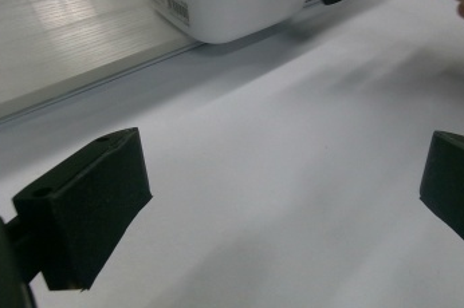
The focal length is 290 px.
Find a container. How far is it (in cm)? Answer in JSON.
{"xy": [228, 10], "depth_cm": 20.5}
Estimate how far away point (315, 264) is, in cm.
14.3
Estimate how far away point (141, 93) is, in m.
0.21
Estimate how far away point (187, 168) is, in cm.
17.2
